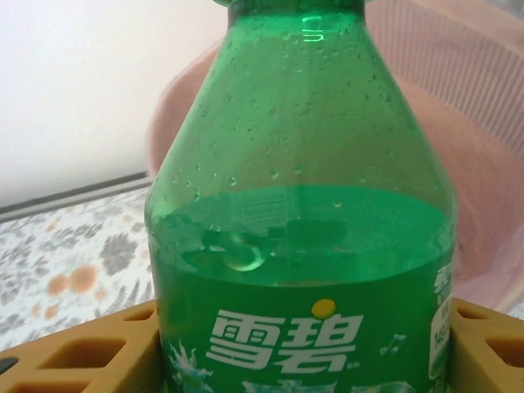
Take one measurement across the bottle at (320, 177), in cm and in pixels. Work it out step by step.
Physical size ≈ 5.4 cm
Endpoints: (157, 177), (446, 177)
Size in the image = 446 − 157 = 289 px
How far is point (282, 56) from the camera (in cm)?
6.6
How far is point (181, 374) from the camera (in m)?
0.064
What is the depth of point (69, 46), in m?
0.438
